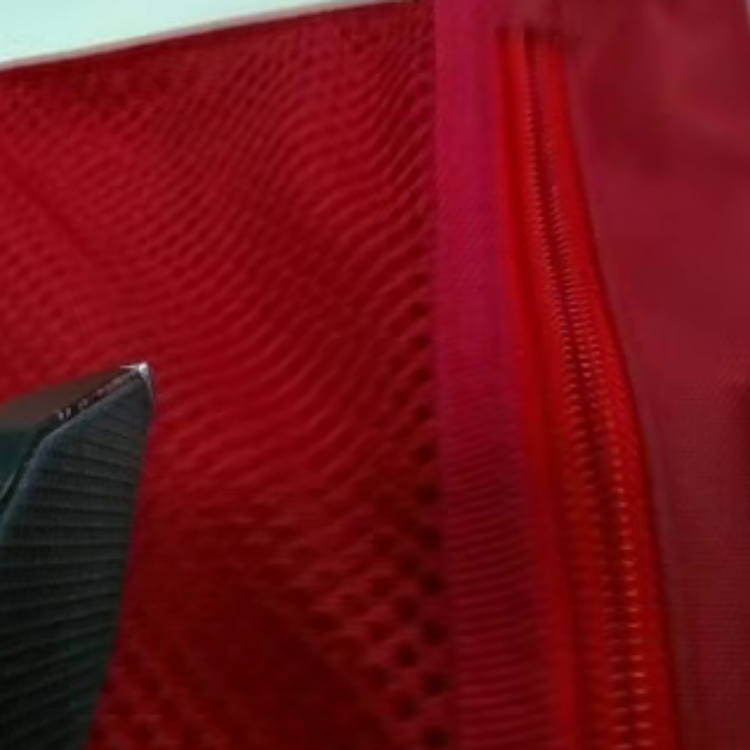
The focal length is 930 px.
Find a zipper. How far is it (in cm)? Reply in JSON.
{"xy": [604, 647], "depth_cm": 8.5}
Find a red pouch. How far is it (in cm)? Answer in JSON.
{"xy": [454, 258], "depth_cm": 11.0}
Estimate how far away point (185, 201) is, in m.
0.135
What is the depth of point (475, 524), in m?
0.093
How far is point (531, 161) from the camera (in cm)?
11.7
